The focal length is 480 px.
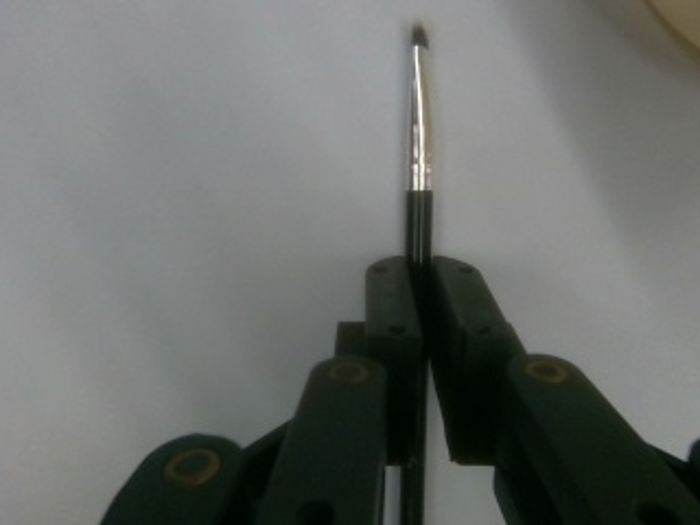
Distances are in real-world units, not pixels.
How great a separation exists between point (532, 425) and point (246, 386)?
77 mm

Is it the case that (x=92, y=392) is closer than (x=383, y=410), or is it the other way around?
(x=383, y=410)

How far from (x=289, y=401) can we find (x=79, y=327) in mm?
54

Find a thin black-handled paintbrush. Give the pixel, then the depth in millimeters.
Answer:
(421,165), 110 millimeters

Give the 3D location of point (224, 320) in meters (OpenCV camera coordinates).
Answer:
(-0.030, 0.014, 0.116)

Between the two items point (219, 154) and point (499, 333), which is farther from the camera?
point (219, 154)

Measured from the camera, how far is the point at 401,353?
0.073 m

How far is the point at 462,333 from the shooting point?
2.85 inches

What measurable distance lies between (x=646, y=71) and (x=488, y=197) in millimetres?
47

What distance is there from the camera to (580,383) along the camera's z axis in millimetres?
63

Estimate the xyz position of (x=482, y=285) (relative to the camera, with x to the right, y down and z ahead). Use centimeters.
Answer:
(2.4, 0.4, 8.4)

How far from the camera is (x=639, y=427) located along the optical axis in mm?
114

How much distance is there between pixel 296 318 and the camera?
11.5cm

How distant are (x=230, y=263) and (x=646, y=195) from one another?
0.100 metres

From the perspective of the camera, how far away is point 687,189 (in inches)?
4.25

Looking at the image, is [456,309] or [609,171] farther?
[609,171]

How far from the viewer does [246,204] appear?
11.3 centimetres

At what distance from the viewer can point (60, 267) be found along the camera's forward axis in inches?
4.57
